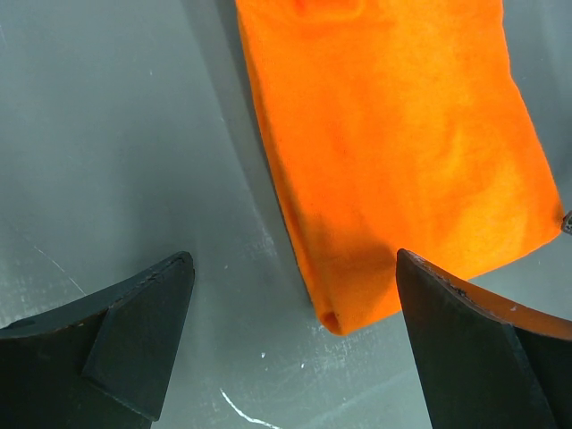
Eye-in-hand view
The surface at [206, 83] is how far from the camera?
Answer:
6.3 inches
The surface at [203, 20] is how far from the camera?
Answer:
6.3 inches
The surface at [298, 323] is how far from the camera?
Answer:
6.7 inches
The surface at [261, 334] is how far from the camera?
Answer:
6.5 inches
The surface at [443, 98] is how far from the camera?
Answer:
6.7 inches
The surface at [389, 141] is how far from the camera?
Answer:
6.3 inches
